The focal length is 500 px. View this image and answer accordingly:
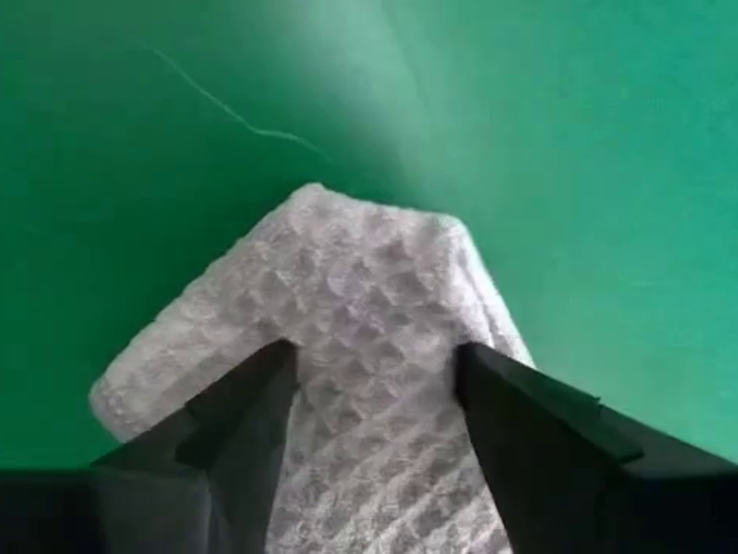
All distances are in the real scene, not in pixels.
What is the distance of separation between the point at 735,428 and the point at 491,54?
12.0 centimetres

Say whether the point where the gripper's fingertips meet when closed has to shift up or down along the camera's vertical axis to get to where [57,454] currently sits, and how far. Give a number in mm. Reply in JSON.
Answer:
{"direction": "down", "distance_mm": 23}

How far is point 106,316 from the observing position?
0.340ft

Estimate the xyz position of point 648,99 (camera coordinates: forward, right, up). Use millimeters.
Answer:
(111, 59, 38)

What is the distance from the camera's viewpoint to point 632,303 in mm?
125

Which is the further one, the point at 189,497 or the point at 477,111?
the point at 477,111

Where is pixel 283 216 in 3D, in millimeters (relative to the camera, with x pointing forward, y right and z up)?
(97, -17, 12)

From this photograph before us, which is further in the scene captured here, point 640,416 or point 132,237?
point 640,416

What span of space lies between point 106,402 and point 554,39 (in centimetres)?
11.7

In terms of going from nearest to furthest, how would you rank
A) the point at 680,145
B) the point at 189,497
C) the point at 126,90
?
the point at 189,497, the point at 126,90, the point at 680,145

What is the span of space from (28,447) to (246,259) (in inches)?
2.78

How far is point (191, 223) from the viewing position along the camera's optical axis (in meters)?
0.102

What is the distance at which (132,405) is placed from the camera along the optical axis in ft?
0.318

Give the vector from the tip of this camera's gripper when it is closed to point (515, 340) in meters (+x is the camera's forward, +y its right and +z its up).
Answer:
(0.001, 0.030, 0.005)

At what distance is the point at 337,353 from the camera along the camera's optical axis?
103 millimetres

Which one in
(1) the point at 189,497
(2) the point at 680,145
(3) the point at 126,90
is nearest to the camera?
(1) the point at 189,497

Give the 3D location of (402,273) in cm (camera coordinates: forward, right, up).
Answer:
(10.1, 0.6, 0.1)

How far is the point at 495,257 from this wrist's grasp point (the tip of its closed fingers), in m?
0.036

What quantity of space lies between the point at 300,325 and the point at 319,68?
5.1cm

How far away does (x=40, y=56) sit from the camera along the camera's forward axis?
87 millimetres

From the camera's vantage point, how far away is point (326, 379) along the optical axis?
0.103 metres

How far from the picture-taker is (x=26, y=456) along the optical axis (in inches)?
4.32

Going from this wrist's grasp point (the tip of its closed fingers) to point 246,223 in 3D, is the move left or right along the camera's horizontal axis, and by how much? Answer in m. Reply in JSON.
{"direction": "left", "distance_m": 0.027}

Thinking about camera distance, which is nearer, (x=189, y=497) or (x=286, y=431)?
(x=189, y=497)

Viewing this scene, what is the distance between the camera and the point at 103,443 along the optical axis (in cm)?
11.2

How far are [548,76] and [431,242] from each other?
43mm

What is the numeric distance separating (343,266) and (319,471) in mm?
43
